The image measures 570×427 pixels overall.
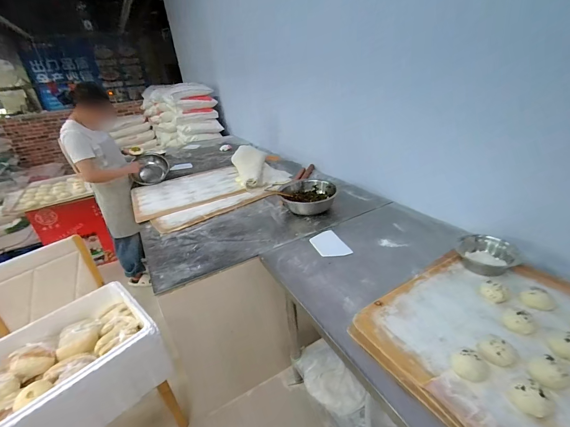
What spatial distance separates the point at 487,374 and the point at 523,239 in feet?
2.16

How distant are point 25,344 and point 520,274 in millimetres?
1794

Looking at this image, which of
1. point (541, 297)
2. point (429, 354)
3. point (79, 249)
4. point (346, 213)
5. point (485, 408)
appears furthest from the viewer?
point (346, 213)

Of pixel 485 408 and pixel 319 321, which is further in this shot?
pixel 319 321

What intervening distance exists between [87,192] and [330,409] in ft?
7.81

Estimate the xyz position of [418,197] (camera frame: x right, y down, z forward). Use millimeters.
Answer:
(723, -88, 1549)

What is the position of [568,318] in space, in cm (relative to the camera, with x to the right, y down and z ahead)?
(71.8, 26.5, 72.2)

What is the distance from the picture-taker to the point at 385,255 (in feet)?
3.60

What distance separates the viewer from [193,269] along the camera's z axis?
1165 mm

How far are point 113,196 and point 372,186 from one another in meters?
1.81

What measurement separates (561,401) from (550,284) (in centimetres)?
44.6

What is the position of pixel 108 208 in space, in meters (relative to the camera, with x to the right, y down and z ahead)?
(-1.268, -0.034, 2.050)

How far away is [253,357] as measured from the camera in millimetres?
1469

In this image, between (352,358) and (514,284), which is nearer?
(352,358)

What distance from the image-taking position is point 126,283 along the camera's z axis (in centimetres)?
233.7

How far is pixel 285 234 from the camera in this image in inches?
51.70

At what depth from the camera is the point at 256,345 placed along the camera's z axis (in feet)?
4.82

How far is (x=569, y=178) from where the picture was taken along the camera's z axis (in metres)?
0.60

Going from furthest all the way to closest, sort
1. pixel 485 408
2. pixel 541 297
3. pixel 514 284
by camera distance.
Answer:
pixel 514 284 → pixel 541 297 → pixel 485 408

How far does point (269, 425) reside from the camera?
1331mm

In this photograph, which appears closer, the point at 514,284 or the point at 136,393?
the point at 514,284

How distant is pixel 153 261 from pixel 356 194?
1.10 meters

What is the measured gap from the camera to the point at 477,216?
1.20 m
